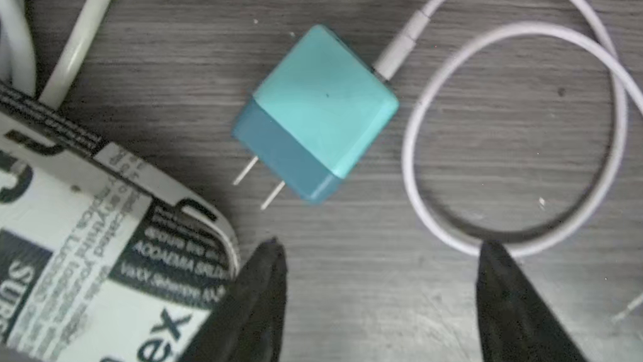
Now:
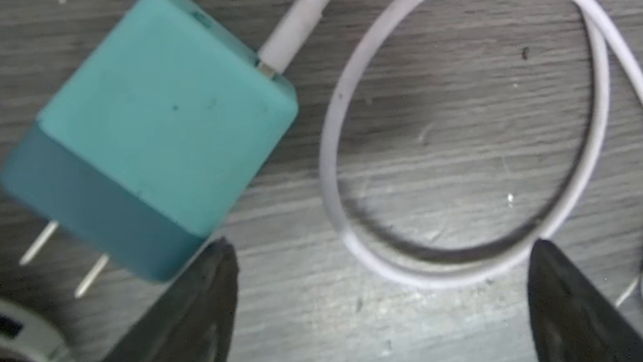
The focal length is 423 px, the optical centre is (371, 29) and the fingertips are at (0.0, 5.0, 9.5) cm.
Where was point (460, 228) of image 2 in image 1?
[499, 217]
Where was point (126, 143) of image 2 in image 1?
[297, 108]
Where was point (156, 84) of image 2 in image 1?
[316, 77]
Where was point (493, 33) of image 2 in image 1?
[537, 73]
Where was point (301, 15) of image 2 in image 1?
[399, 45]
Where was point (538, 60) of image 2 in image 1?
[572, 98]
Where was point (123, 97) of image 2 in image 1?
[298, 82]
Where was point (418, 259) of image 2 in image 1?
[466, 233]
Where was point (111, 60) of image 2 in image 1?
[293, 63]
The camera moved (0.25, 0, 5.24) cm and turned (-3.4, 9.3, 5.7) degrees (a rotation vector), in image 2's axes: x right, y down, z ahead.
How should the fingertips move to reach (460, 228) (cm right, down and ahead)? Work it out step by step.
In image 1: (499, 217)
Lens distortion: small
With the camera's turn undone = (499, 217) rotated by (3.4, -9.3, -5.7) degrees = (441, 172)
Parallax in y = 172 - 228 = -56 px
Pixels from centre = 172 - 29 = 143 px
Depth = (focal length · move down - pixels from centre · move ahead) / parallax = (423 · 0 - 143 · 5.24) / (-56) = (0 - 749.32) / (-56) = -749.32 / (-56) = 13.4 cm
Right of the camera ≈ 2.8 cm
Down from the camera ≈ 5.9 cm
Offset = (right, down, depth) - fingertips = (2.8, 5.9, 13.4) - (0.0, 5.0, 9.5) = (2.8, 0.9, 3.9) cm
Between the fingers? no
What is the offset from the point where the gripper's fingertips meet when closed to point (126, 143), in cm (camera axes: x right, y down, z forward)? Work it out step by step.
In image 1: (297, 108)
Lens distortion: small
With the camera's turn undone = (297, 108) rotated by (3.4, -9.3, -5.7) degrees = (232, 96)
Parallax in x = 232 - 126 = 106 px
Pixels from centre = 232 - 371 = -139 px
Depth = (focal length · move right - pixels from centre · move ahead) / parallax = (423 · 0.25 - (-139) · 5.24) / 106 = (105.75 - (-728.36)) / 106 = 834.11 / 106 = 7.9 cm
Right of the camera = (x - centre x) · depth / focal length = (126 - 371) · 7.9 / 423 = -4.6 cm
Down from the camera = (y - centre y) · depth / focal length = (143 - 29) · 7.9 / 423 = 2.1 cm
Offset = (right, down, depth) - fingertips = (-4.6, 2.1, 7.9) - (0.0, 5.0, 9.5) = (-4.6, -2.9, -1.6) cm
Between the fingers? no
